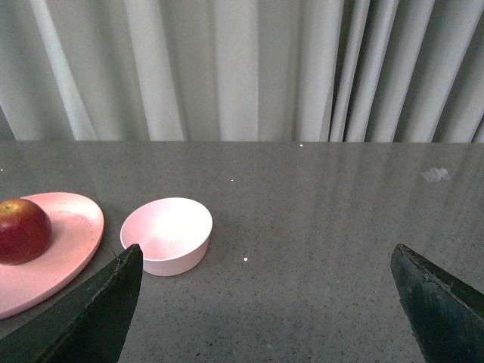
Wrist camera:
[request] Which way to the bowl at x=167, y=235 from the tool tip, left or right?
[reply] Left
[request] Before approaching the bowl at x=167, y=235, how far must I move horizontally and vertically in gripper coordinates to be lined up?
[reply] Left by 0.119 m, down by 0.216 m
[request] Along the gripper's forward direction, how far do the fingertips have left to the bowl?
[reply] 0.269 m
